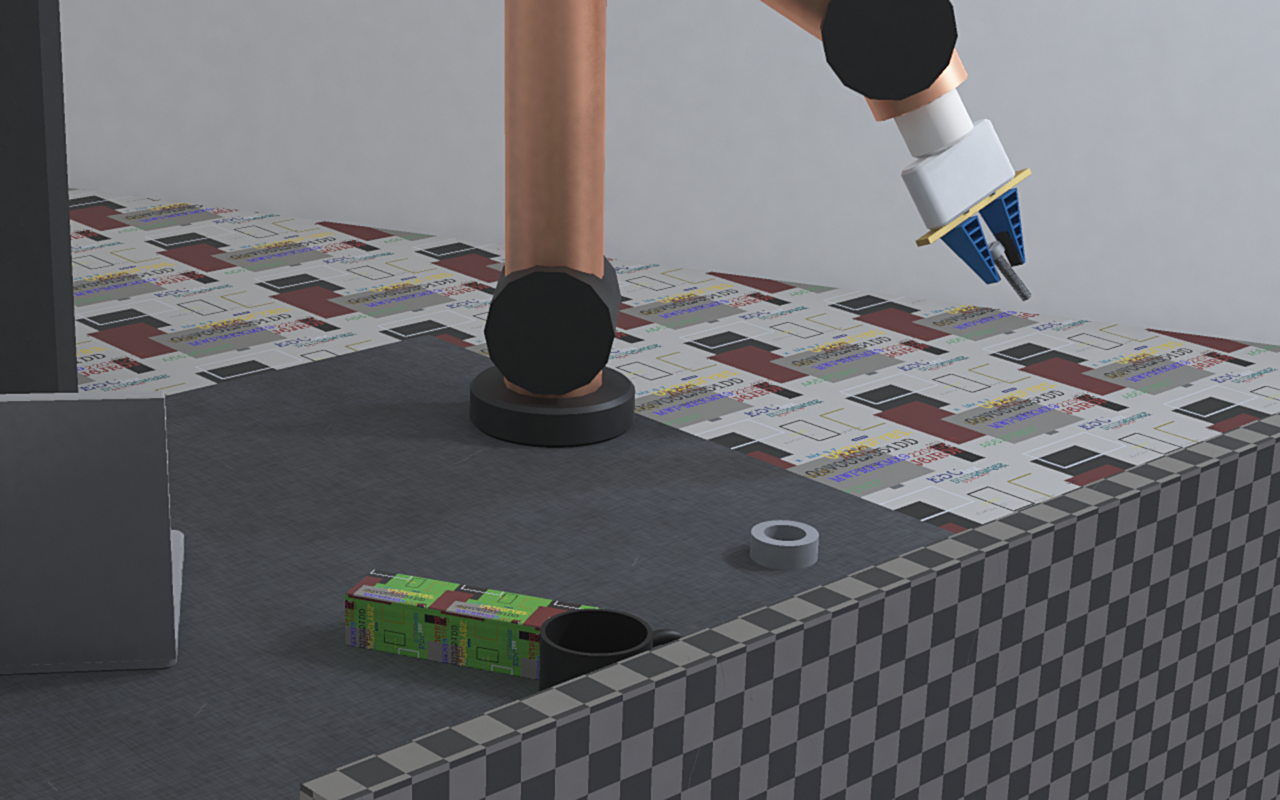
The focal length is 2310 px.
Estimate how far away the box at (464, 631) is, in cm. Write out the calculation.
True size ≈ 5.5 cm
Opposite edges: (459, 665), (472, 586)
Apparent size = √((472 - 459)² + (665 - 586)²) = 80 px
Depth = focal length × true size / apparent size = 2310 × 5.5 / 80 = 158.8 cm
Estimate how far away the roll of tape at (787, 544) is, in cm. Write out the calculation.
True size ≈ 4.9 cm
Opposite edges: (751, 542), (817, 547)
Apparent size = √((817 - 751)² + (547 - 542)²) = 66 px
Depth = focal length × true size / apparent size = 2310 × 4.9 / 66 = 171.5 cm
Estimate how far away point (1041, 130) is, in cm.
435.5
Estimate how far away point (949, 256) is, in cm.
449.1
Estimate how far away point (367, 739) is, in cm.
142.4
